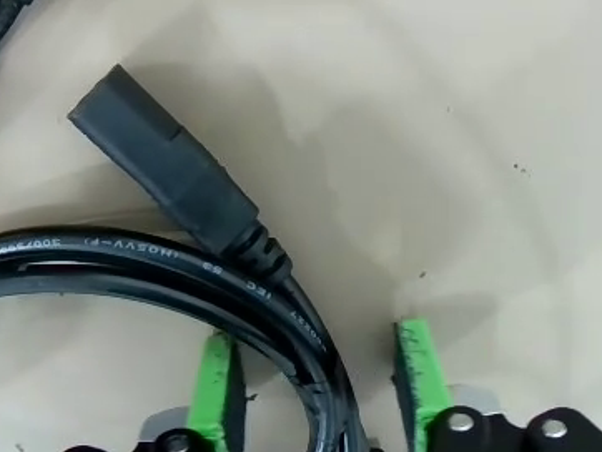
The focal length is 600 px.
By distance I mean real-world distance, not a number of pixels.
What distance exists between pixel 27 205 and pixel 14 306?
0.031m

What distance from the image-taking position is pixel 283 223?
14.5cm

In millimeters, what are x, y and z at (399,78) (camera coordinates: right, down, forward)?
(22, -33, 133)

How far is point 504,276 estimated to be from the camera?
6.10 inches

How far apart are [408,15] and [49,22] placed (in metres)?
0.082

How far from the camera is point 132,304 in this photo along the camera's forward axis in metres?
0.152

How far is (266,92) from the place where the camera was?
0.132 meters

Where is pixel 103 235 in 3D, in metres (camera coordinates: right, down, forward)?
(-0.044, 0.002, 0.130)

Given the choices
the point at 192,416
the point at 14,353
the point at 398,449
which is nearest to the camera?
the point at 192,416

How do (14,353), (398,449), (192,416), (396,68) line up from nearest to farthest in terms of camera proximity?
(192,416), (396,68), (14,353), (398,449)

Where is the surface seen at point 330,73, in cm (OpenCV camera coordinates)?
(0.6, -3.4, 13.1)

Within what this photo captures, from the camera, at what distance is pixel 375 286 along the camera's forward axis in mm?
153

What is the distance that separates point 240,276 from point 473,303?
64 millimetres

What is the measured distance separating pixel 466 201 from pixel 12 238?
0.110 metres

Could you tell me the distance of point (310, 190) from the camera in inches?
5.59

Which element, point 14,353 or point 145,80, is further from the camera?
point 14,353

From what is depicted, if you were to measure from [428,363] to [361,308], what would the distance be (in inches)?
1.29

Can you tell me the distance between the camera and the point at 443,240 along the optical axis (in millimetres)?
149

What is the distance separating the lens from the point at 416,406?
0.377 ft

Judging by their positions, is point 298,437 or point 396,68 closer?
point 396,68

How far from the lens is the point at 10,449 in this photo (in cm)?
17.1

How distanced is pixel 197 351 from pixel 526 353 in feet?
0.308

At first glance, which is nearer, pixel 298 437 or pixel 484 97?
pixel 484 97
